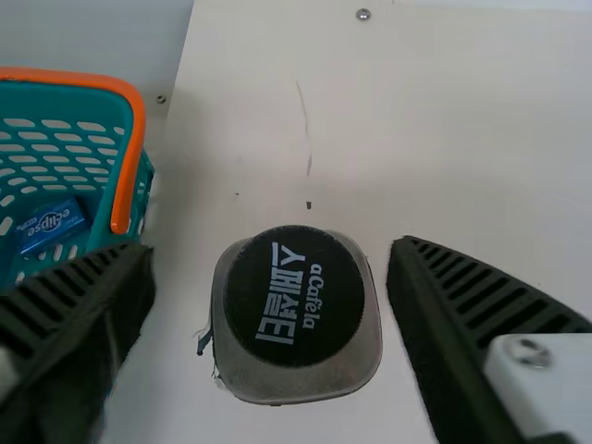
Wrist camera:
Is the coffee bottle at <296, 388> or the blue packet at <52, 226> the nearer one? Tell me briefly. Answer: The coffee bottle is in front.
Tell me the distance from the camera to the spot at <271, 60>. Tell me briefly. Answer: It's about 33.5 centimeters away.
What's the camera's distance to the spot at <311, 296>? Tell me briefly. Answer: It's 9.3 centimeters away.
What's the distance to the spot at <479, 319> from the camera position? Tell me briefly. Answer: Somewhere near 7.9 centimeters.
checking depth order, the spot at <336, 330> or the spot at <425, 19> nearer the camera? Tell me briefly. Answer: The spot at <336, 330> sits closer.
